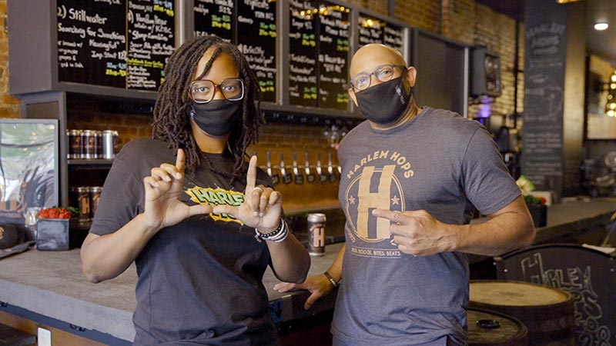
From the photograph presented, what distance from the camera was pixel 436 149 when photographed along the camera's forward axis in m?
1.58

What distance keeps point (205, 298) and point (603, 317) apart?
7.48ft

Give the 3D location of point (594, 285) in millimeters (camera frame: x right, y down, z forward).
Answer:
(1415, 557, 2820)

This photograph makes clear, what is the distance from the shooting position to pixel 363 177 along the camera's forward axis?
1697 millimetres

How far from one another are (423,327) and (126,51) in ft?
8.24

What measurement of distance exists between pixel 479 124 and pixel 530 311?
938mm

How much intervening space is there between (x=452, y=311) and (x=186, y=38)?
2677mm

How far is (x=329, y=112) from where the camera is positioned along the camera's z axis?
15.6 ft

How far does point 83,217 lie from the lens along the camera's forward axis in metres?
3.11

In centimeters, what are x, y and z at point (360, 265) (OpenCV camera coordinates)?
(15, 27, 164)

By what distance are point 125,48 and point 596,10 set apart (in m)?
7.33

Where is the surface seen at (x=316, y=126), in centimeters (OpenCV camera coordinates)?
(7, -43, 524)

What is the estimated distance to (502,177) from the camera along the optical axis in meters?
1.53

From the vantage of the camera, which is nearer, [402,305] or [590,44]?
[402,305]

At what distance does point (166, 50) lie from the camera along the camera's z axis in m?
3.54

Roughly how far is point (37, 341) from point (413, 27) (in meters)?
4.63

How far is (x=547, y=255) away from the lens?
114 inches

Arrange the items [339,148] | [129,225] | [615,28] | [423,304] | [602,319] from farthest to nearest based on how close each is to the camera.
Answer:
[615,28]
[602,319]
[339,148]
[423,304]
[129,225]

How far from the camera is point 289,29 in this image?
4430 mm

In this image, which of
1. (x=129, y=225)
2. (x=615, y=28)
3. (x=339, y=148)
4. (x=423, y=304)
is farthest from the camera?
(x=615, y=28)

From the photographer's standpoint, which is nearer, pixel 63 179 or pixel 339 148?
pixel 339 148

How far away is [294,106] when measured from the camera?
4.46 meters

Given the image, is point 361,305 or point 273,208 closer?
point 273,208
